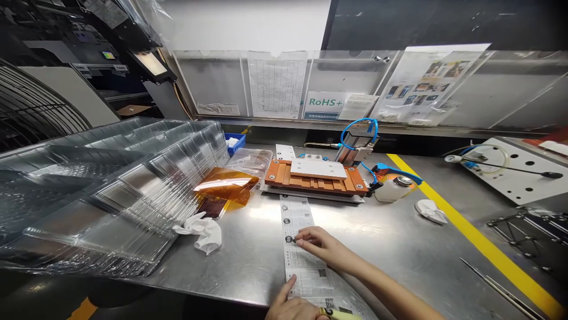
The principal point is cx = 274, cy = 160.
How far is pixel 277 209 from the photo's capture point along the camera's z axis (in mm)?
436

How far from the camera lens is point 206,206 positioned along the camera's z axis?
451 mm

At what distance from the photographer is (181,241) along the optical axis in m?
0.356

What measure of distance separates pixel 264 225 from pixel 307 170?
0.240 metres

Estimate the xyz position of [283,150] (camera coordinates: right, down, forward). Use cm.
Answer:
(4.7, -6.9, 73.0)

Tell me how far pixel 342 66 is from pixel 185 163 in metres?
0.635

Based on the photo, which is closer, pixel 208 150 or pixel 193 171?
pixel 193 171

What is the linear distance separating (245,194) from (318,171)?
26.2 cm

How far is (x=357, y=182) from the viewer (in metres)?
0.429

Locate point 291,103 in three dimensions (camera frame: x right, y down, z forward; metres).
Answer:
(0.074, -0.320, 0.591)

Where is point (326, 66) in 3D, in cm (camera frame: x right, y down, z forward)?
(18.0, -43.1, 48.2)

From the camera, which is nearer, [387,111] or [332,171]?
[332,171]

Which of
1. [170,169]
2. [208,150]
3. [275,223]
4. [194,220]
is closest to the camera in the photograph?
[170,169]

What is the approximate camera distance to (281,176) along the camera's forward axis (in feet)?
1.460

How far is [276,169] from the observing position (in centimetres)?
47.0

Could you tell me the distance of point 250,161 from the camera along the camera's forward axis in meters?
0.572

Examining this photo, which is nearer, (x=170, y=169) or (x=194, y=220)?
(x=170, y=169)

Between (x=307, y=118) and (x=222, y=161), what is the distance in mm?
447

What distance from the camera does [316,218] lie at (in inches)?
16.28

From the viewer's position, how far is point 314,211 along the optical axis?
17.22 inches

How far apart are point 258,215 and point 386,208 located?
415 millimetres

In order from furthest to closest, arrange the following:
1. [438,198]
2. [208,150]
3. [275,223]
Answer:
1. [438,198]
2. [208,150]
3. [275,223]

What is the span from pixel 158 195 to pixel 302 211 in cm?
37.1
